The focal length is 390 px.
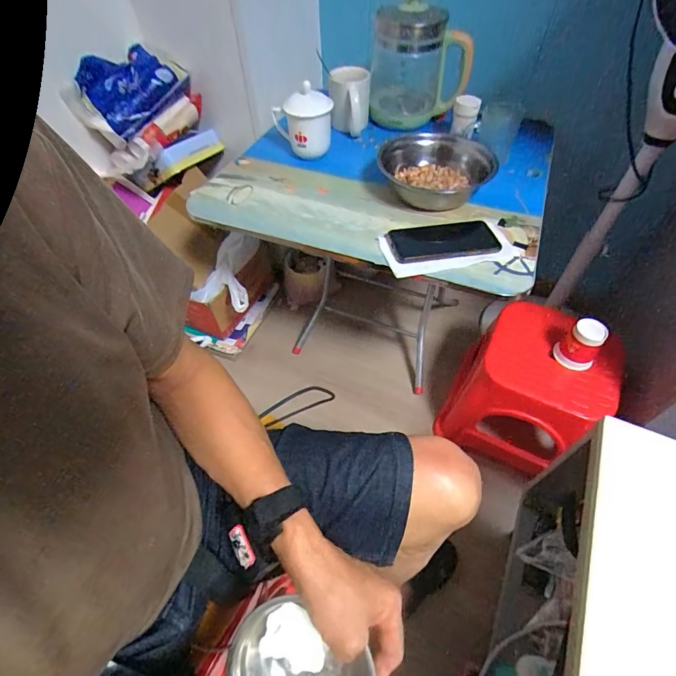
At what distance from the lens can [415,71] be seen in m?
0.707

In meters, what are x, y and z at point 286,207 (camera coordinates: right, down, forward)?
(-0.087, -0.223, 0.665)

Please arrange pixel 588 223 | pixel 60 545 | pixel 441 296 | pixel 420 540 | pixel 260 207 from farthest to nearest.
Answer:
1. pixel 441 296
2. pixel 588 223
3. pixel 260 207
4. pixel 420 540
5. pixel 60 545

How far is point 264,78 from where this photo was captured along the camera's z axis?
2.669 feet

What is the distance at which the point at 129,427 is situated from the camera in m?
0.279

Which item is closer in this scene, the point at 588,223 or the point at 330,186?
the point at 330,186

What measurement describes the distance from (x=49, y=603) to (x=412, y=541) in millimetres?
355

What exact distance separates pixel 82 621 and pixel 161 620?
0.524ft

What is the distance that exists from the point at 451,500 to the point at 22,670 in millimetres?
369

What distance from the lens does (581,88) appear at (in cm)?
59.0

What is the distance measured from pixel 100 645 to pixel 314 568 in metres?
0.156

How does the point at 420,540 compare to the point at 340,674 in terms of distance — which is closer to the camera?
the point at 340,674

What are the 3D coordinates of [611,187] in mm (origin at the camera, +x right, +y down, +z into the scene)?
(551, -303, 784)

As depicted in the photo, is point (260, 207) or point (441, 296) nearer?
point (260, 207)

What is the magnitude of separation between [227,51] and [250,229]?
0.473m

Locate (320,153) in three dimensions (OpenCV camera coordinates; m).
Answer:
(-0.032, -0.341, 0.722)

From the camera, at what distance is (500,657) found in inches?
22.65

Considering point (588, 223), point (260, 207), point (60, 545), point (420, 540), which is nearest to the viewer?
point (60, 545)

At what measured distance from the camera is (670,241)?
0.807m

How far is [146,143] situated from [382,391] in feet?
2.525

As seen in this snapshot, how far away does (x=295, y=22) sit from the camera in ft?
2.323

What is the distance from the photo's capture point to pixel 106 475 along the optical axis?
0.267 meters

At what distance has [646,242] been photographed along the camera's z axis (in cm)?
83.9
